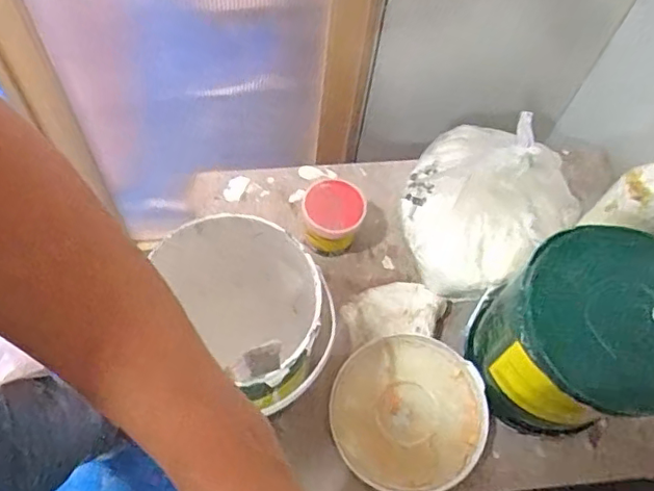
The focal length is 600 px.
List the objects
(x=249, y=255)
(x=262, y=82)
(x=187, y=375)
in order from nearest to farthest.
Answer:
(x=187, y=375)
(x=249, y=255)
(x=262, y=82)

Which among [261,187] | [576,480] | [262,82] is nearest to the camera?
[576,480]

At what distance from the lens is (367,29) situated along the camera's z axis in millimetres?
1108

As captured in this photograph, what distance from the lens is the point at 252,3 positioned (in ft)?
5.136

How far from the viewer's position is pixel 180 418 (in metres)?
0.286

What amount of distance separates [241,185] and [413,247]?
0.257 metres

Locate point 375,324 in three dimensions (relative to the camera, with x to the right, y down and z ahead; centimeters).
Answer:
(6.1, 10.0, 77.2)

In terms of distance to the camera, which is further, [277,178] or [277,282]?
[277,178]

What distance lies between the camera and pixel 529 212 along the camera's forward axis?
2.599 ft

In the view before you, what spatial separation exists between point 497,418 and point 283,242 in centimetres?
34.8

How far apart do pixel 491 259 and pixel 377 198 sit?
0.194 m

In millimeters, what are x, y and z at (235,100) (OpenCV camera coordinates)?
(-266, -421, 1745)

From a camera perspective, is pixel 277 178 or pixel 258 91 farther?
pixel 258 91

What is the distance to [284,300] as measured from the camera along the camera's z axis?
69.9cm

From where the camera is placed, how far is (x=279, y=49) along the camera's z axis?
153.4 cm

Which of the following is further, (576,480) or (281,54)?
(281,54)

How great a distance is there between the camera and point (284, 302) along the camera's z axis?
2.307 ft

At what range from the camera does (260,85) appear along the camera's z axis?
167.7cm

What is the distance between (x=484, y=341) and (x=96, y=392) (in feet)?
1.649

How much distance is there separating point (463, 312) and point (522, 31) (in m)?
0.451

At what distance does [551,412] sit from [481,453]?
0.312 ft

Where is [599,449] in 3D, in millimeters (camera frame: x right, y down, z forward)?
(327, 246, 745)

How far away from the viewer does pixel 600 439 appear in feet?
2.420
